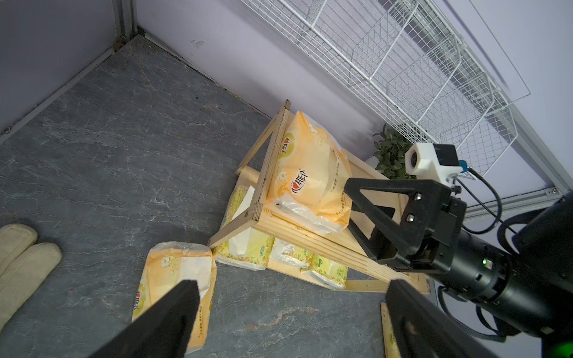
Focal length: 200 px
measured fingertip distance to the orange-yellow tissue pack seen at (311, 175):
142 mm.
